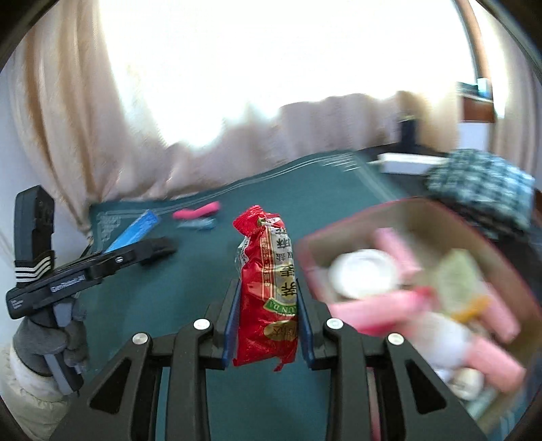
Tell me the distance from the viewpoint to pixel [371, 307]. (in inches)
approx. 5.7 in

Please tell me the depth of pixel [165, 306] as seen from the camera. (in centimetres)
approx. 26.3 cm

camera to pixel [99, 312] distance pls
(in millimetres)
approx. 283 mm

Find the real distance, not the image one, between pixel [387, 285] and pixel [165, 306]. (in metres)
approx. 0.286 m

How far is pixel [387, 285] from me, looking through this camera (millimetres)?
approx. 170 mm

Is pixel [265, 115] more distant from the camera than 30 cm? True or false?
true

